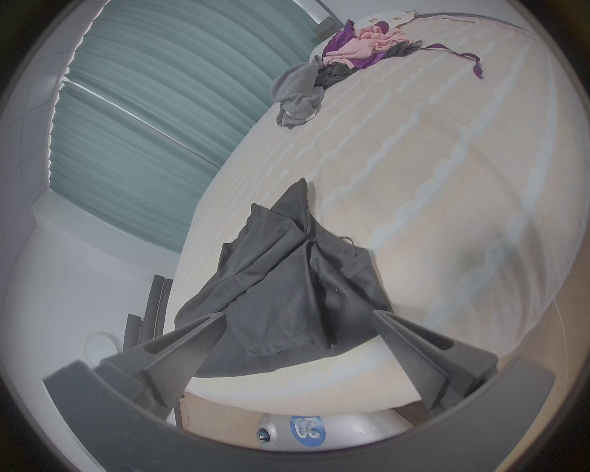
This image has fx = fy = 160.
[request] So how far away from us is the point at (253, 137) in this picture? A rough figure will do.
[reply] 76 cm
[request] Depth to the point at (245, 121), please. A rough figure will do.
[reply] 127 cm
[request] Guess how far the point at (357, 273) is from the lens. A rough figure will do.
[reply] 13 cm
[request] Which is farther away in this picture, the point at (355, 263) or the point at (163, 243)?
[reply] the point at (163, 243)
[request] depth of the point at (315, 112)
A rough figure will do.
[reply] 33 cm
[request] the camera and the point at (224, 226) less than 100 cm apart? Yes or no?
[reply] yes
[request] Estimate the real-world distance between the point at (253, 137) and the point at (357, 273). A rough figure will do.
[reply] 89 cm
